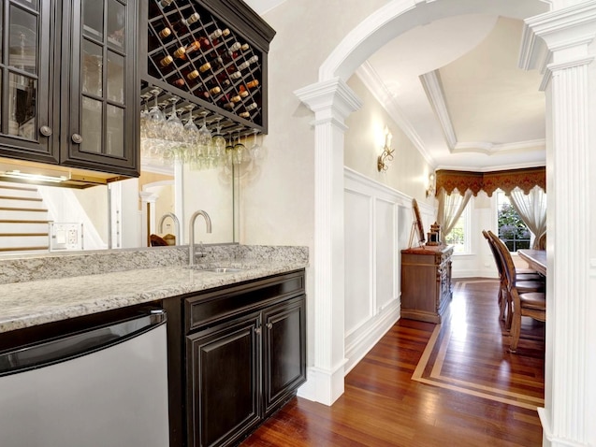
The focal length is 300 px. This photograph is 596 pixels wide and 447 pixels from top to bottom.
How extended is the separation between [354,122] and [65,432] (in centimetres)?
278

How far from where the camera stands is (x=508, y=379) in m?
2.41

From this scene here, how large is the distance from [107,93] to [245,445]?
1.97 meters

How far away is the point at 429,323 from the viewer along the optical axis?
3.84 m

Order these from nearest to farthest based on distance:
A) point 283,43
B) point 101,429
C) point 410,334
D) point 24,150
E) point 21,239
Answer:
1. point 101,429
2. point 24,150
3. point 21,239
4. point 283,43
5. point 410,334

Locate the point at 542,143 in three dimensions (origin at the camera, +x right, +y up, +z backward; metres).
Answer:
(4.73, 1.55, -5.87)

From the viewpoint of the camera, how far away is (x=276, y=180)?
7.66 feet

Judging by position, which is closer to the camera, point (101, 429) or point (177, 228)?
point (101, 429)

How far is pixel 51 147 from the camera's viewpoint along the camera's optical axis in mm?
1288

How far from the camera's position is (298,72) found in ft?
7.41

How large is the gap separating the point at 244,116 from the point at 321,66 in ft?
2.13

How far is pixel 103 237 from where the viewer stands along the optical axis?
1.74 m

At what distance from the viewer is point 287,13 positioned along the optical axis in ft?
7.79

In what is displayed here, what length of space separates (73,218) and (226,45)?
1.48 meters

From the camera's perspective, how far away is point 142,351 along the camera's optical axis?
112cm

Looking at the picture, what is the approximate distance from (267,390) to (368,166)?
7.32 feet

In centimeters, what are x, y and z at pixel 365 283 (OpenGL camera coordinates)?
(68, -61, -306)

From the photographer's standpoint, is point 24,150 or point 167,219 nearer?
point 24,150

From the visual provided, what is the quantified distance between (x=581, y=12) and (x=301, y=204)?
1696 millimetres

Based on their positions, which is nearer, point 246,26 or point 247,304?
point 247,304

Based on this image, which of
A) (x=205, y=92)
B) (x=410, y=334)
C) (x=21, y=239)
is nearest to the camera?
(x=21, y=239)

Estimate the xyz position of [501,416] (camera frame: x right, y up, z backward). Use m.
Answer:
(1.29, -1.23, -1.92)

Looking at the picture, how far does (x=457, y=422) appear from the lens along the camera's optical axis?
1865 mm
